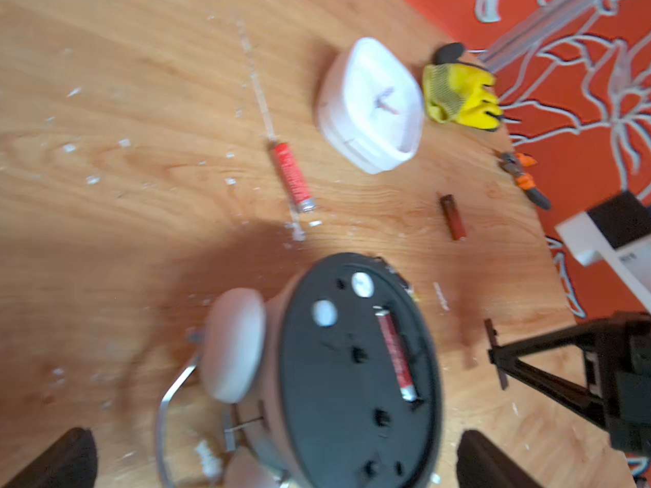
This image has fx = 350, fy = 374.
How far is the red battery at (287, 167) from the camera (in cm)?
23.0
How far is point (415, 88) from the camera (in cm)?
32.0
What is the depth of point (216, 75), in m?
0.24
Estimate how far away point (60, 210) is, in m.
0.16
